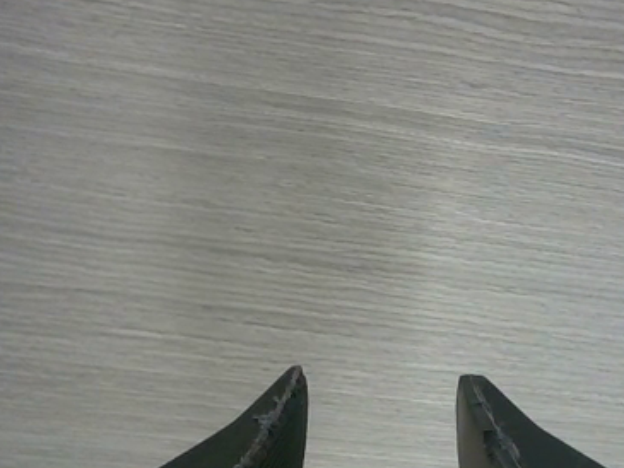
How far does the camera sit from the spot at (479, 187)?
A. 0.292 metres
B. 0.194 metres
A
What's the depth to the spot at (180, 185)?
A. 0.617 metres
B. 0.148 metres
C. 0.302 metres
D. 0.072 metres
C
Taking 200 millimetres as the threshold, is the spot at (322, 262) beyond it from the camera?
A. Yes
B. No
A
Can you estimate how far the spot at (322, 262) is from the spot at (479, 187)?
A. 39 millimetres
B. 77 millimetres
B
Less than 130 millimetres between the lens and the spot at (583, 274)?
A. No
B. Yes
A
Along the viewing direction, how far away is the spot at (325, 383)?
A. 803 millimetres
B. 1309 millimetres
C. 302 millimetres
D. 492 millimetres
C
